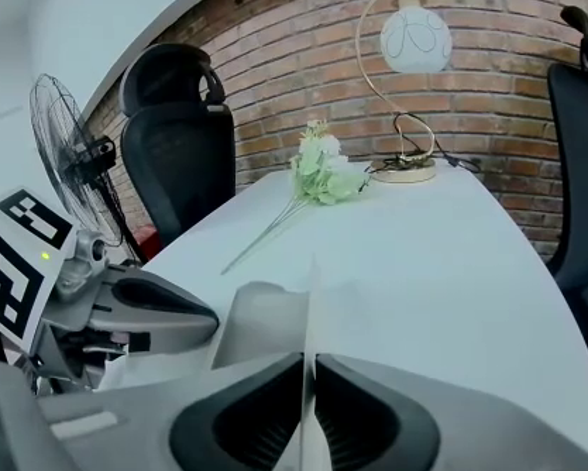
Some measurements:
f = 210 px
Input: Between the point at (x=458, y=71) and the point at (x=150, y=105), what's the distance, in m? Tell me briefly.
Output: Around 0.750 meters, point to point.
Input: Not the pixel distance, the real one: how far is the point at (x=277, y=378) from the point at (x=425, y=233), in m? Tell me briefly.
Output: About 0.250 meters apart.
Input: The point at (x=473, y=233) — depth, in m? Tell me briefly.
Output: Close to 0.218 meters.
